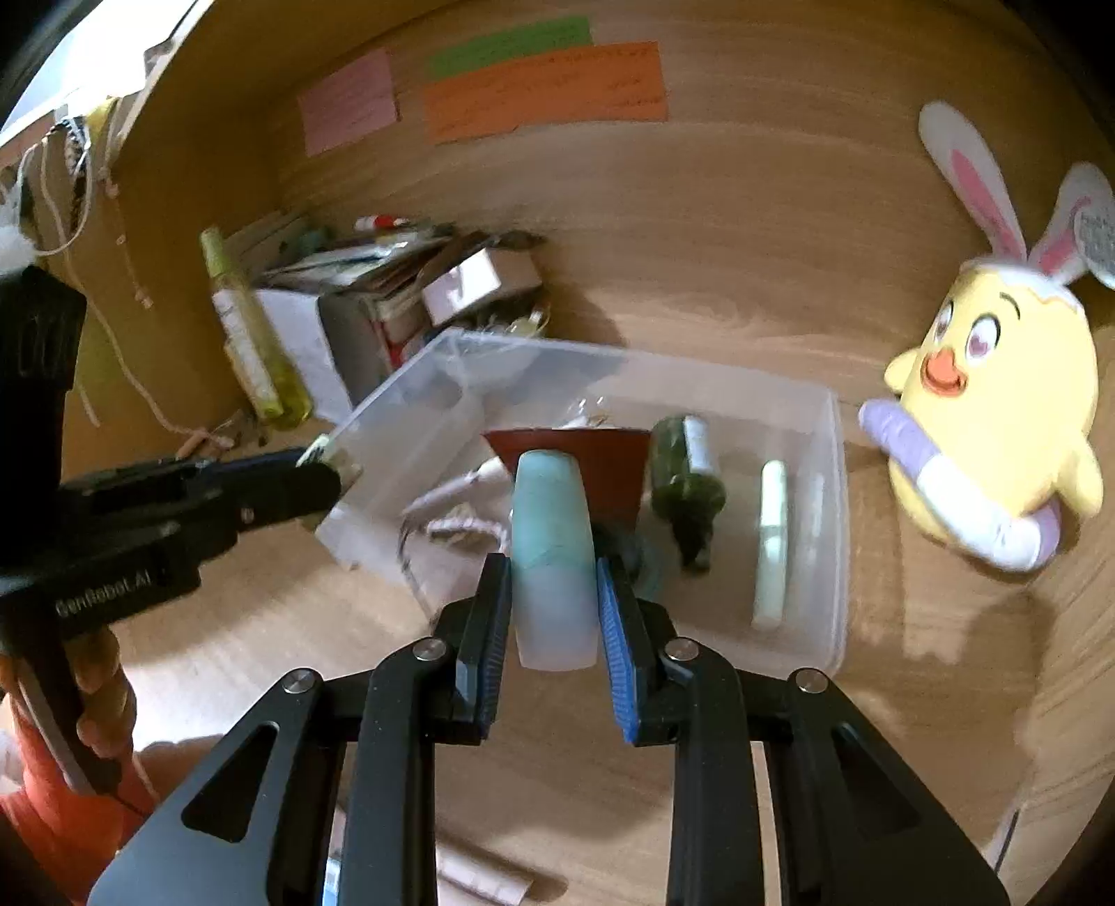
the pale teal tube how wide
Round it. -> 2 centimetres
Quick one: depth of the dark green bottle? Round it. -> 21 centimetres
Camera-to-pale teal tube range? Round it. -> 11 centimetres
